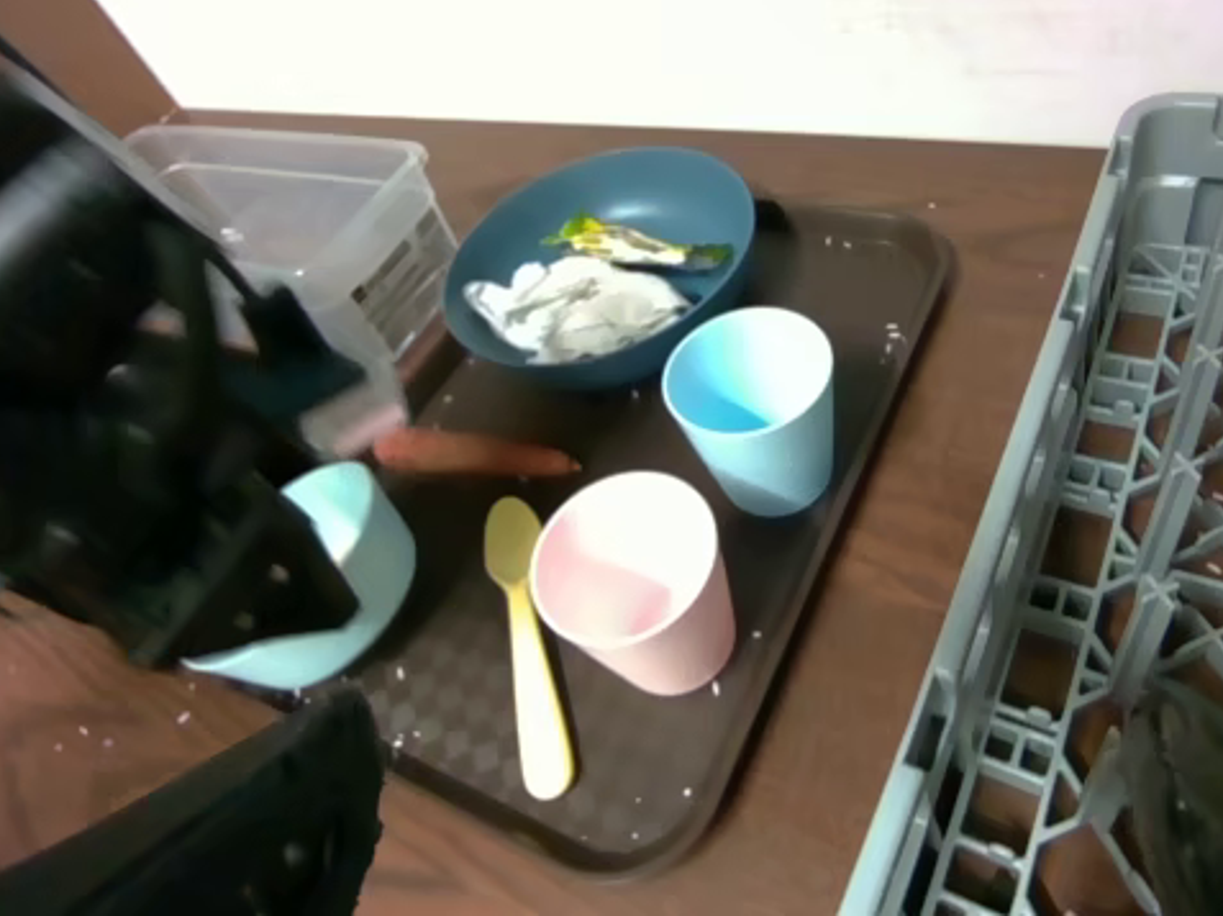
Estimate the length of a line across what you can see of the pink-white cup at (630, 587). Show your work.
Real span ≈ 7.5 cm
Edges: (537, 606), (723, 569)
Span in the image = √((723 - 537)² + (606 - 569)²) = 190 px
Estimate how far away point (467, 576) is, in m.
0.438
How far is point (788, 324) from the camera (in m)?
0.383
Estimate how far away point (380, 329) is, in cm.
54.2
